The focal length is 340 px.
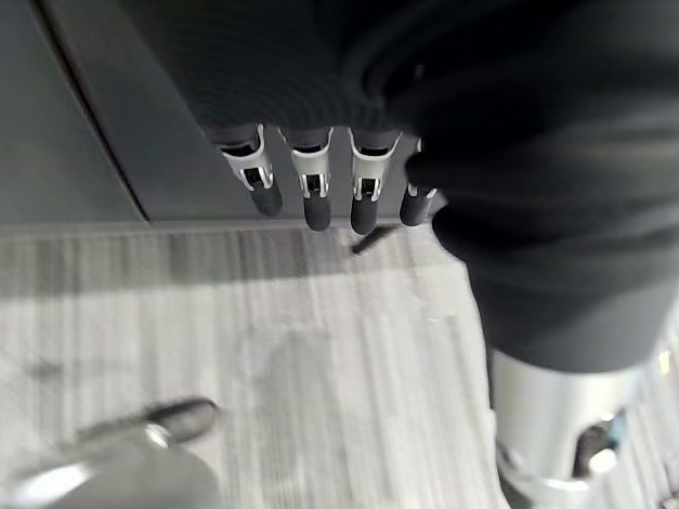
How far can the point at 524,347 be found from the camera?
6.3 cm

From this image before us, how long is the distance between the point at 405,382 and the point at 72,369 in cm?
54.4

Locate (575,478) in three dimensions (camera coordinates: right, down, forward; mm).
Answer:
(50, 47, 67)

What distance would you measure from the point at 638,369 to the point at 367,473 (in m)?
0.632

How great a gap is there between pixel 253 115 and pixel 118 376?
1.856ft

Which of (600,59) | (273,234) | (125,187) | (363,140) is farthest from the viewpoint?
(273,234)

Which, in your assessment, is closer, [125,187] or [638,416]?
[125,187]

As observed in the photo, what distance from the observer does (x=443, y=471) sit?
61.6cm

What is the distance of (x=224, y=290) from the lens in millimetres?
596

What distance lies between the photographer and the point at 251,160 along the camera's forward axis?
138 mm

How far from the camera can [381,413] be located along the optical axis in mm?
615

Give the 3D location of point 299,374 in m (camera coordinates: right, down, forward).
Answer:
(-0.071, 0.213, 0.591)

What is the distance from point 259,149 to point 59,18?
8.8cm

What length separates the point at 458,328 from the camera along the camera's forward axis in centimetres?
72.2

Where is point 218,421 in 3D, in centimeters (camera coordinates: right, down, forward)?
(-19.2, 26.6, 52.8)

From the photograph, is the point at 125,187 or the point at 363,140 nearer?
the point at 363,140

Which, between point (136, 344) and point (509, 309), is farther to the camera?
point (136, 344)

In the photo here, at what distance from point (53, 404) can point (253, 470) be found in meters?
0.298

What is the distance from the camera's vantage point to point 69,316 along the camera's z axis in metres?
0.515

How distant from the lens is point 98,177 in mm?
232

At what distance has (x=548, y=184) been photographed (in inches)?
1.94

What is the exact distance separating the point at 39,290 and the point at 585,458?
668 millimetres

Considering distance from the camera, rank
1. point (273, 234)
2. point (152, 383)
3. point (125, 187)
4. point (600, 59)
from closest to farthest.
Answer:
point (600, 59) → point (125, 187) → point (152, 383) → point (273, 234)
